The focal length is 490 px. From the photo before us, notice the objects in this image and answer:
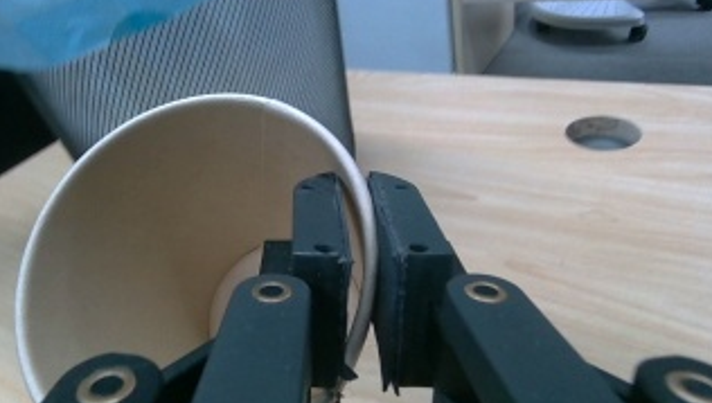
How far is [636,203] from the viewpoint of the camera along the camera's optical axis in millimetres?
322

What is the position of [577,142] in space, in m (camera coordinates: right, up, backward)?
(0.165, 0.044, -0.381)

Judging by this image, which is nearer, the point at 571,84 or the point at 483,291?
the point at 483,291

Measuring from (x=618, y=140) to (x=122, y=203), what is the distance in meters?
0.351

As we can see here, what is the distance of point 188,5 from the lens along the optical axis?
18.2cm

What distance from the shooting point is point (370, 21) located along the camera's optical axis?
1.658 meters

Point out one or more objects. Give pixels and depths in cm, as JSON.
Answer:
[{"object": "cup", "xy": [161, 251], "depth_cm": 16.9}]

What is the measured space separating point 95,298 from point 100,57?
5.42 inches

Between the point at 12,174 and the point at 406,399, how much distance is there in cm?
50.6

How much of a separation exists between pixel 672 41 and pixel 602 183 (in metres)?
1.702

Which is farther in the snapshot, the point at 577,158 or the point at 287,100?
the point at 577,158

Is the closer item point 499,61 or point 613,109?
point 613,109

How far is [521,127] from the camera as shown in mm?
413

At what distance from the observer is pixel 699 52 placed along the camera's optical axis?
161.4cm

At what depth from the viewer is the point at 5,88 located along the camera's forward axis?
1191 millimetres

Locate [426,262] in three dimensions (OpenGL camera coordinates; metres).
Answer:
(0.011, -0.009, -0.079)

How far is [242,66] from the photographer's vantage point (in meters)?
0.254

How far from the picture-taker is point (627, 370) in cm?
23.7
